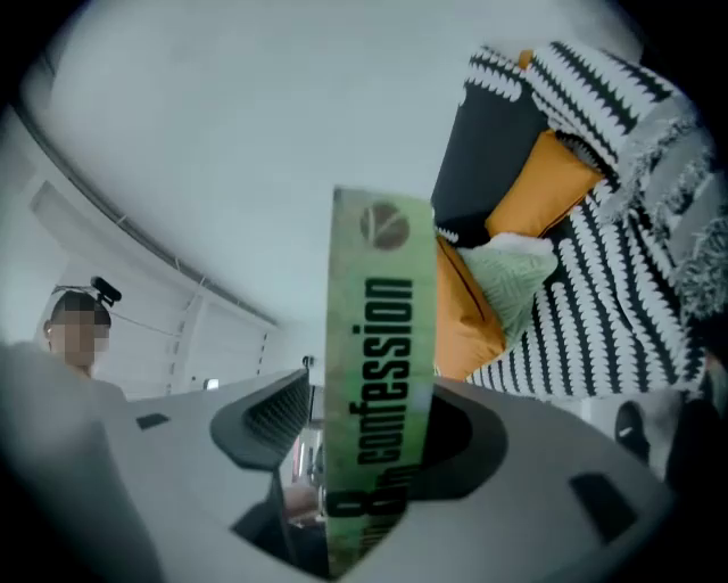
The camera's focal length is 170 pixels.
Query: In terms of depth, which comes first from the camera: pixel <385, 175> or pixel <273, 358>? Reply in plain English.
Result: Closer: pixel <385, 175>
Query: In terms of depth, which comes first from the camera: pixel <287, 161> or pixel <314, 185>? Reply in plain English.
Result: Closer: pixel <287, 161>
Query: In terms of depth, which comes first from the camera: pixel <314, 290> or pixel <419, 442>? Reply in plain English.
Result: Closer: pixel <419, 442>
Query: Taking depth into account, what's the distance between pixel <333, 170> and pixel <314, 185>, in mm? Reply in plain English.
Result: I'd say 103mm.
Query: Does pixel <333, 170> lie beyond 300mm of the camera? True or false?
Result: true
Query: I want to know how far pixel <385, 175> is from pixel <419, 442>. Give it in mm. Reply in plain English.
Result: It comes to 662mm.
